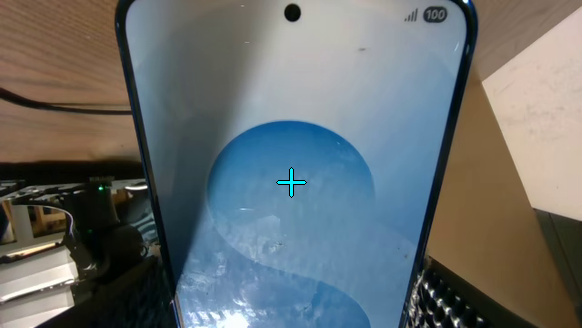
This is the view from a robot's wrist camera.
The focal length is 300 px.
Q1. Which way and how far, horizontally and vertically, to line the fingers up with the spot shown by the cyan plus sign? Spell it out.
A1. zero centimetres right; four centimetres up

